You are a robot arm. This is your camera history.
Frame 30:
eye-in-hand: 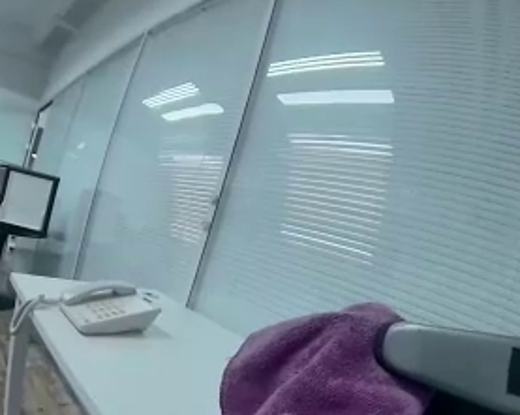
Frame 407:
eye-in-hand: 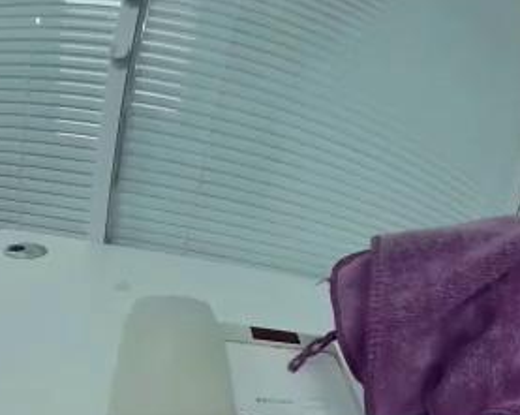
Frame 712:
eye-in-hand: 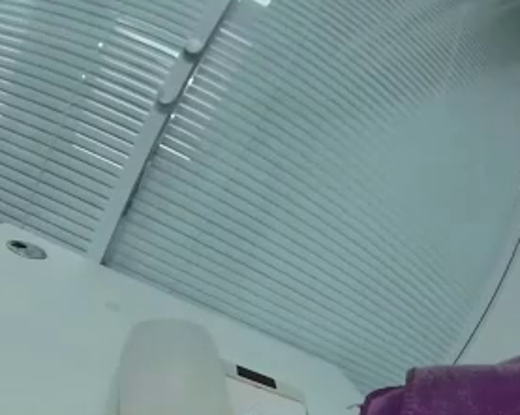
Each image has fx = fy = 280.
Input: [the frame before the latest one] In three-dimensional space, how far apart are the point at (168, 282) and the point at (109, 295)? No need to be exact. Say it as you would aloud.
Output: ten centimetres
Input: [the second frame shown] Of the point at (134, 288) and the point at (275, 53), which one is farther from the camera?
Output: the point at (275, 53)
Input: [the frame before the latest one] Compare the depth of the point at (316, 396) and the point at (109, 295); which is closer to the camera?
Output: the point at (316, 396)
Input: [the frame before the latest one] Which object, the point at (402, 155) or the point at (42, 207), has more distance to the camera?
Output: the point at (402, 155)
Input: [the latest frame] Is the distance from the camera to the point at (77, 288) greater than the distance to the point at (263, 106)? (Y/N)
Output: N
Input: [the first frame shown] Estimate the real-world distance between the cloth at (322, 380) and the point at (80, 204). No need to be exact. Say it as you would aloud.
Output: two hundred sixteen centimetres
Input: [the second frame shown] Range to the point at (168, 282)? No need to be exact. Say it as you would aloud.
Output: thirty-eight centimetres
